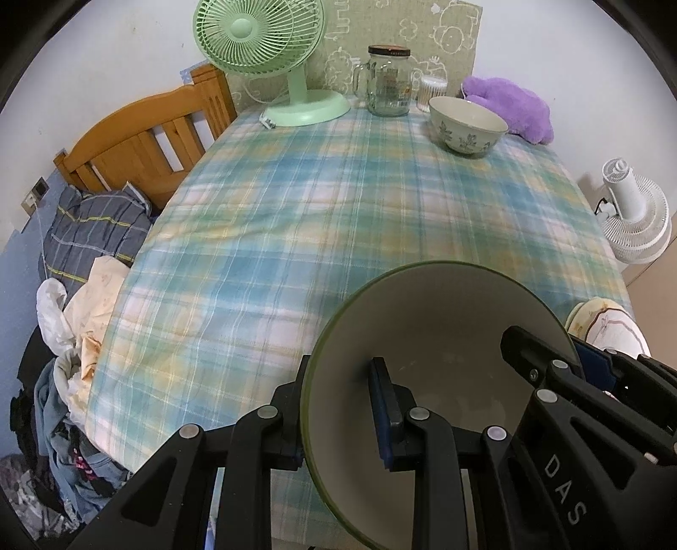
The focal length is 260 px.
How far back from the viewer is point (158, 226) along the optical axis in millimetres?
281

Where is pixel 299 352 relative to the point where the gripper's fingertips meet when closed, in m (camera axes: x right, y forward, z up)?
(-0.033, 0.072, -0.011)

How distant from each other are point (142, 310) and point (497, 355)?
0.322 m

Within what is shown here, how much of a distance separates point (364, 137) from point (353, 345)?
14.25 inches

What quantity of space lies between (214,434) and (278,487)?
0.129m

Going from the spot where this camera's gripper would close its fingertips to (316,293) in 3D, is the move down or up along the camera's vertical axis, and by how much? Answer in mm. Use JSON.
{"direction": "up", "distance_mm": 36}

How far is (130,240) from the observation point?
604 mm

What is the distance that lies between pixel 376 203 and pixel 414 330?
19.0cm

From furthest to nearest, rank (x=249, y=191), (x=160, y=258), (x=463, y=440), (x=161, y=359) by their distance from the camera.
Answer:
(x=249, y=191), (x=160, y=258), (x=161, y=359), (x=463, y=440)

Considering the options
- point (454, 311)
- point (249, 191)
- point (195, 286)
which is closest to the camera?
point (454, 311)

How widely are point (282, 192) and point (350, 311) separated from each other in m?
0.244

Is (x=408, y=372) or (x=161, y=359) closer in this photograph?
(x=408, y=372)

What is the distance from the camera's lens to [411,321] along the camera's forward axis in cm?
12.3

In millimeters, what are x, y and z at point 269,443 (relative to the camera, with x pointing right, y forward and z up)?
(-22, 67, -45)

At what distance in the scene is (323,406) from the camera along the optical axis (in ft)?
0.278

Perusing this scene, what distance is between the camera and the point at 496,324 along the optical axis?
11.6 cm

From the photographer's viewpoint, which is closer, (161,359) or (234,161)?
(161,359)

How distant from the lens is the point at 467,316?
4.79 inches

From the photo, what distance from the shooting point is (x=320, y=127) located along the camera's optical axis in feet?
1.218

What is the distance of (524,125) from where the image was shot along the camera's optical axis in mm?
346

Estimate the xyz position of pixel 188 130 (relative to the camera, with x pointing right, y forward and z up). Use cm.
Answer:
(-41.7, 51.0, 44.6)

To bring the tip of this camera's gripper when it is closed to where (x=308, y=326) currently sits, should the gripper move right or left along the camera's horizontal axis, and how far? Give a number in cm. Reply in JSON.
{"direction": "left", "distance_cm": 2.7}

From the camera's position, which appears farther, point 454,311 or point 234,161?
point 234,161

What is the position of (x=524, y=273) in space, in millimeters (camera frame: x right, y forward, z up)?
(196, 227, 23)

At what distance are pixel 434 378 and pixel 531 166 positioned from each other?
43.7 centimetres

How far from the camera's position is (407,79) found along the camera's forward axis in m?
0.319

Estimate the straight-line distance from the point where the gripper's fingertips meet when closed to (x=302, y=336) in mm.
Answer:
84
